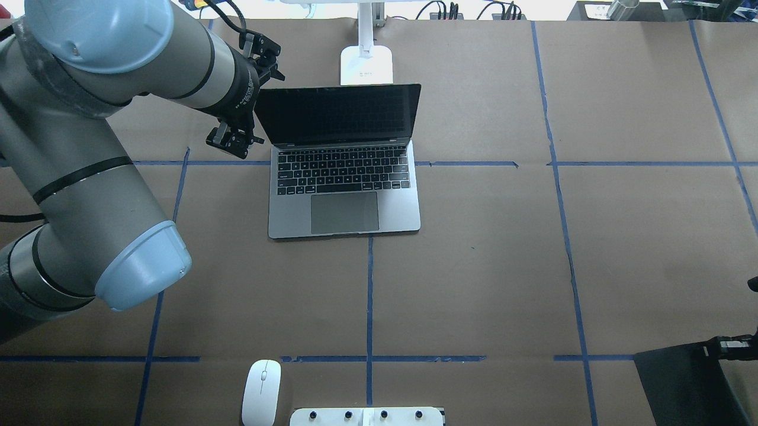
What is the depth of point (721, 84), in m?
0.979
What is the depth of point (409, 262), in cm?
82.1
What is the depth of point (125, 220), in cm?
32.2
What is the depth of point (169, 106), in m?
0.940
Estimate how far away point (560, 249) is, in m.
0.831
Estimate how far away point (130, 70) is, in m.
0.293
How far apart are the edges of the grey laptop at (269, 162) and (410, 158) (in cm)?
30.3
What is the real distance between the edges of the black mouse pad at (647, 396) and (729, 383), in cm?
13.7
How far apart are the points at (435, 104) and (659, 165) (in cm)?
50.6
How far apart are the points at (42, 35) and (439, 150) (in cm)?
73.3
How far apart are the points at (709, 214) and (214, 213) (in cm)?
102.6
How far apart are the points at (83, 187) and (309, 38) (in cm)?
82.2
